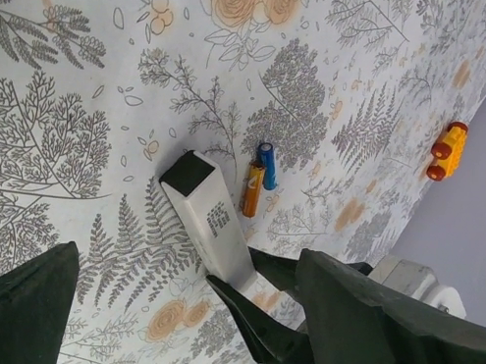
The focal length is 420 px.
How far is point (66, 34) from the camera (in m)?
0.164
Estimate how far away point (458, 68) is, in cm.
55.3
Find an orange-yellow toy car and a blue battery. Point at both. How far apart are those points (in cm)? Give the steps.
Orange-yellow toy car: pixel (447, 149), depth: about 65.2 cm
Blue battery: pixel (265, 149), depth: about 30.0 cm
Difference across the image: about 34.5 cm
Depth difference = 65.2 - 30.0 = 35.2 cm
Total distance = sqrt(difference across the image^2 + depth difference^2) = sqrt(34.5^2 + 35.2^2) = 49.3 cm
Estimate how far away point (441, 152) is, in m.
0.657
